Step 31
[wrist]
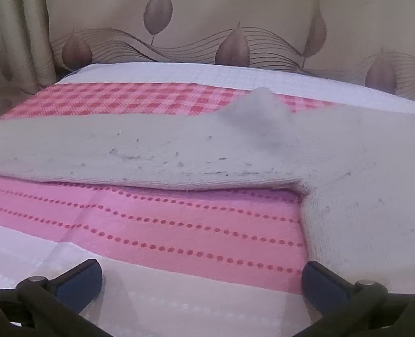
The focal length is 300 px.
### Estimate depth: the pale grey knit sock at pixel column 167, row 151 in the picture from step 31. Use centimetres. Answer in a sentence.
The camera is separated from the pale grey knit sock at pixel column 167, row 151 in the picture from step 31 by 25.3 cm.

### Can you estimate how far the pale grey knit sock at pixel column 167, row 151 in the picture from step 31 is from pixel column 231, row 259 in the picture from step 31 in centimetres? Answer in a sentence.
The straight-line distance between pixel column 231, row 259 in the picture from step 31 and the pale grey knit sock at pixel column 167, row 151 in the picture from step 31 is 11.9 cm.

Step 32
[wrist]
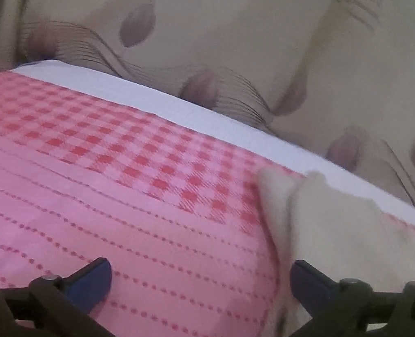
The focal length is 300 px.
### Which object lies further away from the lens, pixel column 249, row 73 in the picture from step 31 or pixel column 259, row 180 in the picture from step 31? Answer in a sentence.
Between pixel column 259, row 180 in the picture from step 31 and pixel column 249, row 73 in the picture from step 31, the one that lies farther from the camera is pixel column 249, row 73 in the picture from step 31.

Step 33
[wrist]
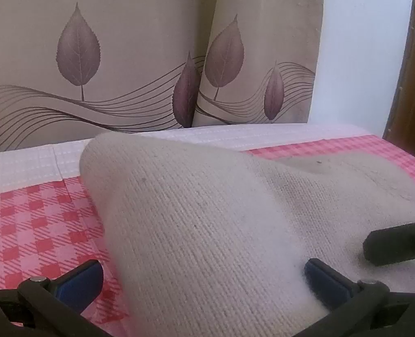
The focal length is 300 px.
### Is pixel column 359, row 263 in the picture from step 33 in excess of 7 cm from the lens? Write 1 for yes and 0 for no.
1

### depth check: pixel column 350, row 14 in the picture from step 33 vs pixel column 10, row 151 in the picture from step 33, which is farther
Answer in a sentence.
Of pixel column 350, row 14 in the picture from step 33 and pixel column 10, row 151 in the picture from step 33, the one farther from the camera is pixel column 350, row 14 in the picture from step 33.

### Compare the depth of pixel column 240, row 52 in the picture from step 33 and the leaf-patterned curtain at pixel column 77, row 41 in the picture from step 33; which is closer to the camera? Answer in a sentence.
Between pixel column 240, row 52 in the picture from step 33 and the leaf-patterned curtain at pixel column 77, row 41 in the picture from step 33, the one closer to the camera is the leaf-patterned curtain at pixel column 77, row 41 in the picture from step 33.

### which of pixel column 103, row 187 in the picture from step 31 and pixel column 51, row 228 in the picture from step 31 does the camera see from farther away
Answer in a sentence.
From the camera's viewpoint, the farther of pixel column 103, row 187 in the picture from step 31 and pixel column 51, row 228 in the picture from step 31 is pixel column 103, row 187 in the picture from step 31.

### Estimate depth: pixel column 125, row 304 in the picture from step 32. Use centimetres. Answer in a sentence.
From the lens, pixel column 125, row 304 in the picture from step 32 is about 13.9 cm away.

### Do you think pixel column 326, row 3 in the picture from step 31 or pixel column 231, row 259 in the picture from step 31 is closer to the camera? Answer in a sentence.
Of pixel column 231, row 259 in the picture from step 31 and pixel column 326, row 3 in the picture from step 31, the one nearer the lens is pixel column 231, row 259 in the picture from step 31.

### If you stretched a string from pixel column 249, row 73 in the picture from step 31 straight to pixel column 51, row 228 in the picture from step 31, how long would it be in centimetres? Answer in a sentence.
Measured point to point, pixel column 249, row 73 in the picture from step 31 and pixel column 51, row 228 in the picture from step 31 are 36.1 cm apart.

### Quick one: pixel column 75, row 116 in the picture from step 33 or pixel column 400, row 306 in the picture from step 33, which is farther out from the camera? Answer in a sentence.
Between pixel column 400, row 306 in the picture from step 33 and pixel column 75, row 116 in the picture from step 33, the greater distance from the camera belongs to pixel column 75, row 116 in the picture from step 33.

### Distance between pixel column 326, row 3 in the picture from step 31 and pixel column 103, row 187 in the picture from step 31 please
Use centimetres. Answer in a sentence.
The segment joining pixel column 326, row 3 in the picture from step 31 and pixel column 103, row 187 in the picture from step 31 has a length of 38.6 cm.

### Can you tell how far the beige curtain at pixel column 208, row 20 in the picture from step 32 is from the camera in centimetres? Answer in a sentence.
Relative to the camera, the beige curtain at pixel column 208, row 20 in the picture from step 32 sits at a depth of 41.1 cm.

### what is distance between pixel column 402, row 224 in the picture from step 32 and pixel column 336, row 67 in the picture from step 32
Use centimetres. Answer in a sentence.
The straight-line distance between pixel column 402, row 224 in the picture from step 32 and pixel column 336, row 67 in the picture from step 32 is 23.9 cm.

